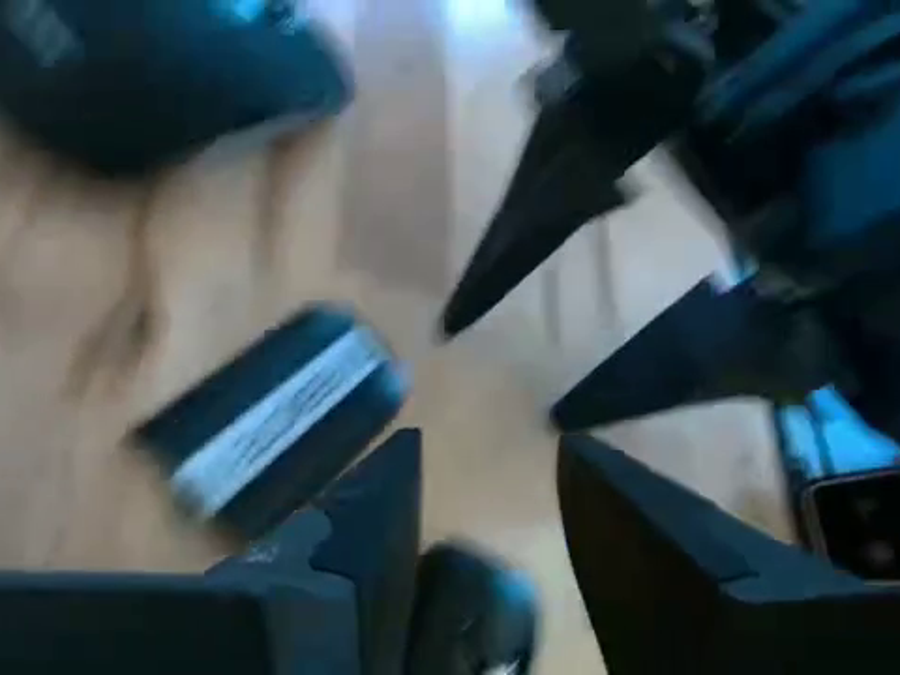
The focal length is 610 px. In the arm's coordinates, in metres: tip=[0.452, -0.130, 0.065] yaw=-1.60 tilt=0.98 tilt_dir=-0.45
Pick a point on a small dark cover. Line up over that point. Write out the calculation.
Small dark cover: pixel (274, 422)
Spot straight below the gripper: (326, 519)
Error right in the image ≈ -0.022 m
Error up in the image ≈ 0.017 m
Image right, in the arm's axes = (cos(yaw), sin(yaw)) = (cos(-1.60), sin(-1.60)) = (-0.029, -1.000)
Image up, in the arm's axes = (-sin(yaw), cos(yaw)) = (1.000, -0.029)
Move = error right × image right + error up × image up = -0.022 × (-0.029, -1.000) + 0.017 × (1.000, -0.029) = (0.018, 0.022) m
Goal = tip + move = (0.452, -0.130) + (0.018, 0.022) = (0.470, -0.108) m
Length of the move = √(0.018² + 0.022²) = 0.028 m
Lined up before the move (within 0.02 m)? 0.028 ≥ 0.02, so no
